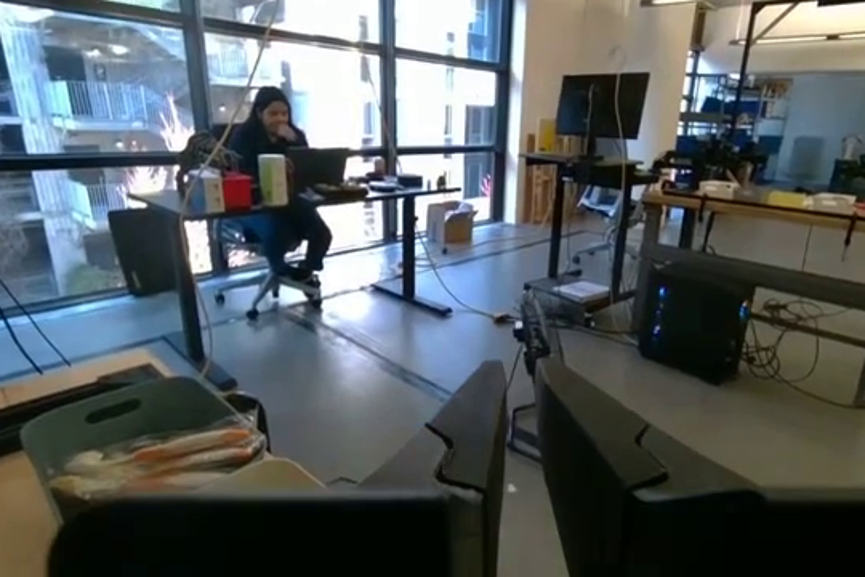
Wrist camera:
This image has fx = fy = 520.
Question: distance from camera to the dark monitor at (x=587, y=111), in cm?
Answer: It's 300.3 centimeters away.

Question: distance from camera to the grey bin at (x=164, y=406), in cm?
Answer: It's 53.3 centimeters away.

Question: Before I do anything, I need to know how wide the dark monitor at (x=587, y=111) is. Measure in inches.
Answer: Around 13.4 inches, I'd say.

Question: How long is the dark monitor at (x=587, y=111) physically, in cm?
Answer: I'd put the dark monitor at (x=587, y=111) at 50.1 centimeters.

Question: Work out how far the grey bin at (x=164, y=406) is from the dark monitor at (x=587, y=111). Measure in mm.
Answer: Roughly 2887 millimeters in a straight line.

